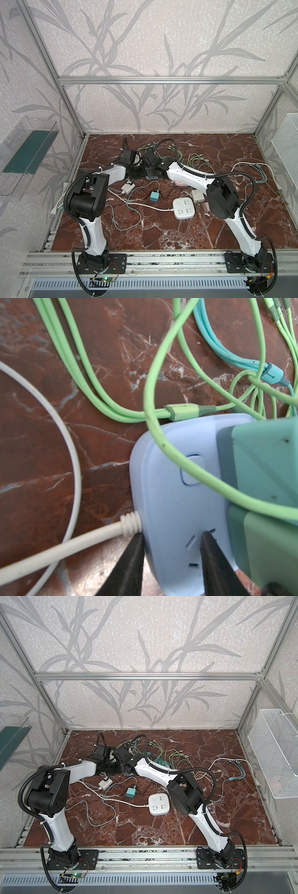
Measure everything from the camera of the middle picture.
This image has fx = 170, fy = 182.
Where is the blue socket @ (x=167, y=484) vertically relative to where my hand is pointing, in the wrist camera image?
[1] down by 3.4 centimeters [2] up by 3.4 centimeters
2
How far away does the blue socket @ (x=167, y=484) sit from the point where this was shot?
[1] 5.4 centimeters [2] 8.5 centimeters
2
